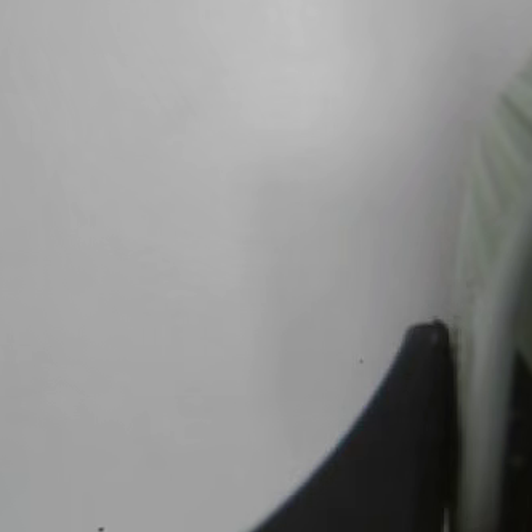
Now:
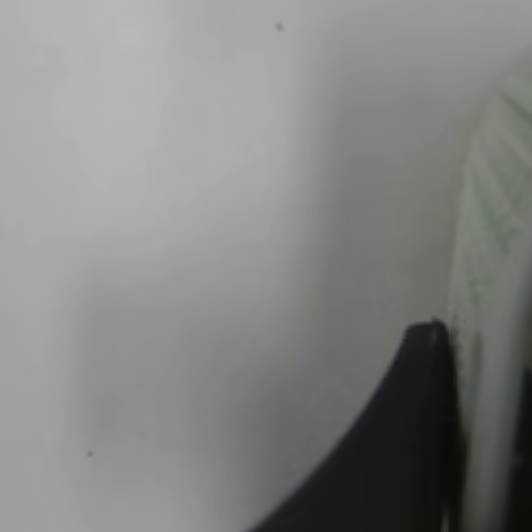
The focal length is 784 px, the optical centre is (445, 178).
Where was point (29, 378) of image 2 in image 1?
[106, 190]
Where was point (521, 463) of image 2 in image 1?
on the gripper
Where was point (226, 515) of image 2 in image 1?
[255, 282]
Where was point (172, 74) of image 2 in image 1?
out of view
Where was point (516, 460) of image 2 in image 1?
on the gripper
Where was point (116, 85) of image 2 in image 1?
out of view
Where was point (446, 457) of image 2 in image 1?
on the gripper
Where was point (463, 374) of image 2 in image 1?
on the gripper
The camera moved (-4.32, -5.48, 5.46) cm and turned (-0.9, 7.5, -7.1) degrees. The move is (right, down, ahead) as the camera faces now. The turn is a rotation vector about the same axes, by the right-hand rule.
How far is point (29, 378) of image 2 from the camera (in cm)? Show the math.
Match in image 1: (106, 190)
Lens distortion: small
Corrected for the turn = (106, 190) rotated by (0.9, -7.5, 7.1) degrees = (-22, 127)
Disparity in y = 127 − 378 = -251 px
Pixels from centre = 127 − 178 = -51 px
Depth = (focal length × move down − pixels from centre × move ahead) ÷ disparity = (784 × (-5.48) − (-51) × 5.46) ÷ (-251) = (-4296.32 − (-278.46)) ÷ (-251) = -4017.86 ÷ (-251) = 16.0 cm
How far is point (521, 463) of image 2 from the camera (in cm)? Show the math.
Match in image 1: it moves with the camera, so can't triangulate
Depth ≈ 8.1 cm
